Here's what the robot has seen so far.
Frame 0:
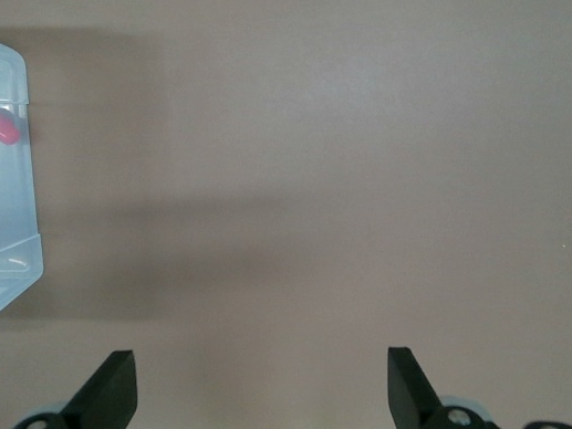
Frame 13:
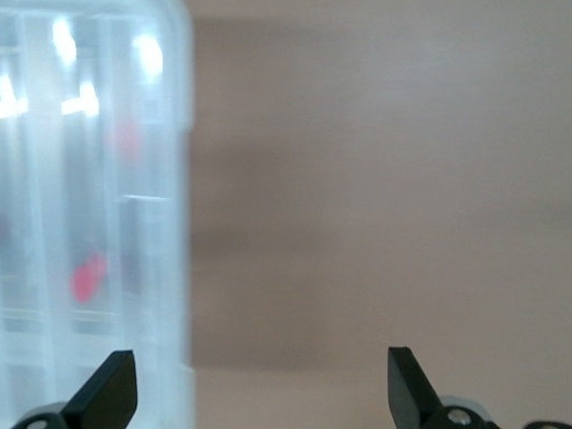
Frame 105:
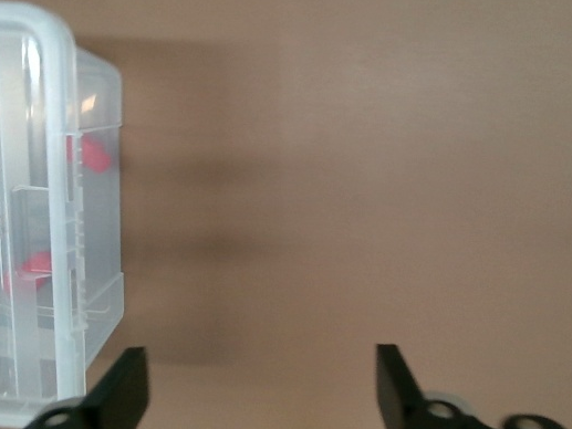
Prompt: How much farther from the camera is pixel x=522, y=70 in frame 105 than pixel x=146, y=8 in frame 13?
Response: 17.2 cm

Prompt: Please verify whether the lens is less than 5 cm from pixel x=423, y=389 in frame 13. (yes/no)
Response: no

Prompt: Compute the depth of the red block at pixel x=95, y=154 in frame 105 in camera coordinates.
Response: 46.4 cm

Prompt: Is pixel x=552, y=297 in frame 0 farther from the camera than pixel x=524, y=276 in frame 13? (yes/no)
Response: yes

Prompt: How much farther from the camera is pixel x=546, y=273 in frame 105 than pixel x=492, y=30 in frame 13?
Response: 8.8 cm

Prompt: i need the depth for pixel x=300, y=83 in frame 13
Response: 45.3 cm

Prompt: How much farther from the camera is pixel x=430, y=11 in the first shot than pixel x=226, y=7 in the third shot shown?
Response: 8.5 cm

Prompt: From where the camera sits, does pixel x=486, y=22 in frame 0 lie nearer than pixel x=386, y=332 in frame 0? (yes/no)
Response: yes

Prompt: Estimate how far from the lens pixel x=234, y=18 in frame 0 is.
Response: 57.0 cm

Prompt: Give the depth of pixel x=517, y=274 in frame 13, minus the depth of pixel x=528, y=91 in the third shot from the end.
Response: -8.1 cm

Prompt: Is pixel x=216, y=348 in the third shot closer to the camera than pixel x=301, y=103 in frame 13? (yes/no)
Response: no

